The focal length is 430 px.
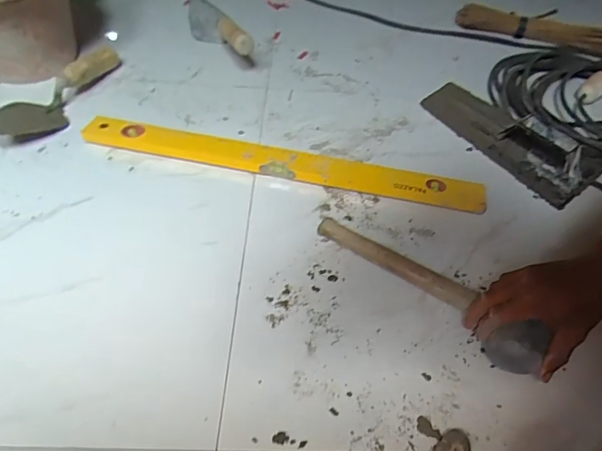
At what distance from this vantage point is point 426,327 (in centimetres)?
49.2

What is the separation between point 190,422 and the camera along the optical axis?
1.400ft

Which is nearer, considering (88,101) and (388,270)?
(388,270)

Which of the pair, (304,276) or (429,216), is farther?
(429,216)

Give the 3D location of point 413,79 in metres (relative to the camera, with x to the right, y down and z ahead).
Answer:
(0.221, -0.282, 0.847)

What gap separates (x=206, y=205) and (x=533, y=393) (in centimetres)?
47.1

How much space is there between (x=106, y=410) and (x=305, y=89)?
24.32 inches

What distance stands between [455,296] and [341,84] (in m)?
0.489

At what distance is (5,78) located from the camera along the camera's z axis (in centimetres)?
78.3

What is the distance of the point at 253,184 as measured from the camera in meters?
0.644

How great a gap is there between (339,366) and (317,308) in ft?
0.249

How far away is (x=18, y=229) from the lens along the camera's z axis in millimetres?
568

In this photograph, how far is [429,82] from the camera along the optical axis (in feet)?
2.743

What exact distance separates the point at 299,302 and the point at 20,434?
0.304 m

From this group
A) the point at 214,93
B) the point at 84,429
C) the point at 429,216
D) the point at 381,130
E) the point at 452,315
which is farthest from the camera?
the point at 214,93

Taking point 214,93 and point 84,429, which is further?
point 214,93

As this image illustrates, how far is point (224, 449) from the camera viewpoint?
405 mm

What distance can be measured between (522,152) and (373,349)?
1.448 feet

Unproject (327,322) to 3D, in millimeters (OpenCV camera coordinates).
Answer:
(32, 114, 494)

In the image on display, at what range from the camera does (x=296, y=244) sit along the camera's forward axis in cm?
56.6

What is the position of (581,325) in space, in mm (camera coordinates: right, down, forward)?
(279, 99, 402)

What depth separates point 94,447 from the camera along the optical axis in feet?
1.337

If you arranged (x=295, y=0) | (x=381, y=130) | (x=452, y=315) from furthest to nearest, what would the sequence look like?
(x=295, y=0)
(x=381, y=130)
(x=452, y=315)
